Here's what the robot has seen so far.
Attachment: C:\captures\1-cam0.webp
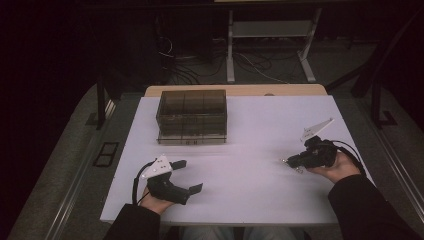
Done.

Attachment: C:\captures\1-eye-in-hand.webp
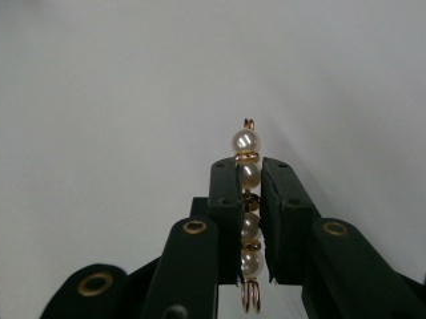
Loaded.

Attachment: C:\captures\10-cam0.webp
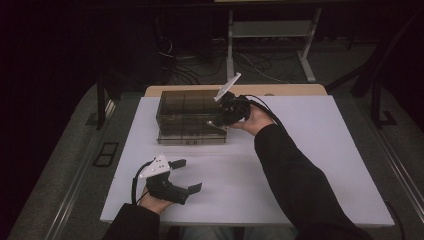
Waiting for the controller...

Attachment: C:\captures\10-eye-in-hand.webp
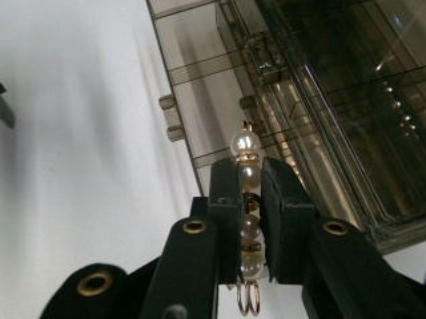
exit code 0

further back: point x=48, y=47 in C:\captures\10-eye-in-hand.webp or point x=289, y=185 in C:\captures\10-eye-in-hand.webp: point x=48, y=47 in C:\captures\10-eye-in-hand.webp
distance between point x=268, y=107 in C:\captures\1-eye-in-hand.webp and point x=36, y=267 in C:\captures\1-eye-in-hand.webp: 0.169 m
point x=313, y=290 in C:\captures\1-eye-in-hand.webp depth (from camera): 0.067 m
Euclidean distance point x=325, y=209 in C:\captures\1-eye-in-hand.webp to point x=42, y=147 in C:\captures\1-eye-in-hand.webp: 0.185 m
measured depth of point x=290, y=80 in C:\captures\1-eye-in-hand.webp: 0.178 m
